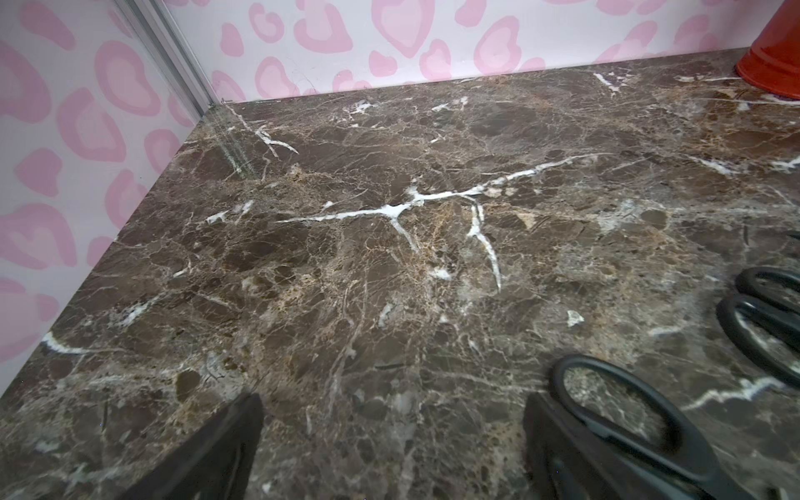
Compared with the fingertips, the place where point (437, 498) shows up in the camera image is lower.
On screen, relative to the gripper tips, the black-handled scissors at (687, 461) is lower.
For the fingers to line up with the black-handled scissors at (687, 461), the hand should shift 5 inches right.
